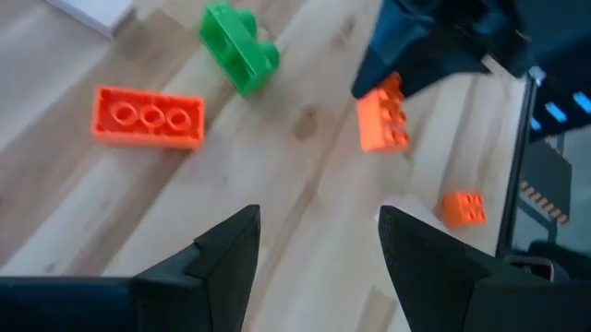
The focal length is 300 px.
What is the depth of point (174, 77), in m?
0.23
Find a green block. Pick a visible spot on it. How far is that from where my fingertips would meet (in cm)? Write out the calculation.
Where the fingertips would meet: at (325, 220), depth ≈ 11.0 cm
Green block: at (247, 58), depth ≈ 22.1 cm
Forward = object depth - fingertip depth = 22.1 - 11.0 = 11.1 cm
Right of the fingertips ≈ -4.8 cm
Down from the fingertips ≈ -10.1 cm
Total distance = √(forward² + right² + down²) = √(11.1² + (-4.8)² + (-10.1)²) = 15.8 cm
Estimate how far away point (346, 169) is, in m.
0.27
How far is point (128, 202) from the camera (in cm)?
19.4
